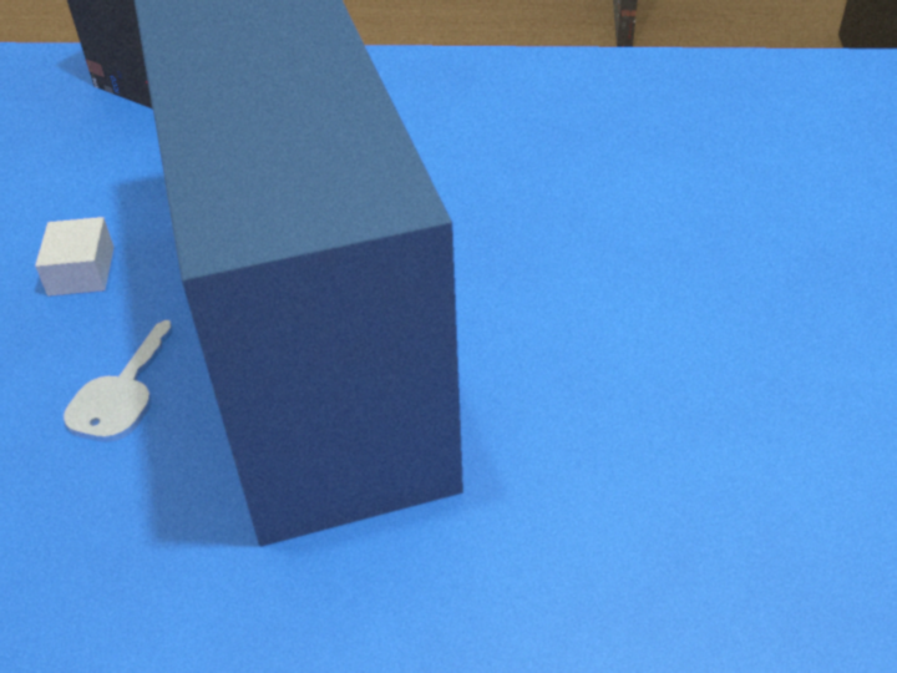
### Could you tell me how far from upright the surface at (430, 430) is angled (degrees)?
0

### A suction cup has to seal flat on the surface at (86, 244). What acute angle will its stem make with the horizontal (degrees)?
90

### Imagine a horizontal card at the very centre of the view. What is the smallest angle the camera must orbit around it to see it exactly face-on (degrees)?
46

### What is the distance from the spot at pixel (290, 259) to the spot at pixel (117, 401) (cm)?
15.2

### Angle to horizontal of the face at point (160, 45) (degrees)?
0

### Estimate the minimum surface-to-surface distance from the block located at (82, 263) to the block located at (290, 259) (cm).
3.7

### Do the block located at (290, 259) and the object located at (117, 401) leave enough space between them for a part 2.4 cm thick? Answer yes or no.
No

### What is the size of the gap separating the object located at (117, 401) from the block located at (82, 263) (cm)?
3.7

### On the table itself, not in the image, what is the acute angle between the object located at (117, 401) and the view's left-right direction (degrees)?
73

